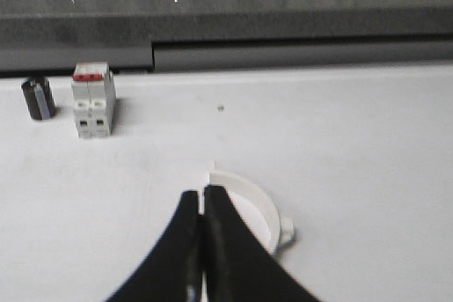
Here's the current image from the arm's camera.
Ignoring the half of the frame that the breaker is in, which half remains to look at, right or left?
=> Right.
To slide the breaker toward the centre of the photo, which side of it should I push, left or right?
=> Left.
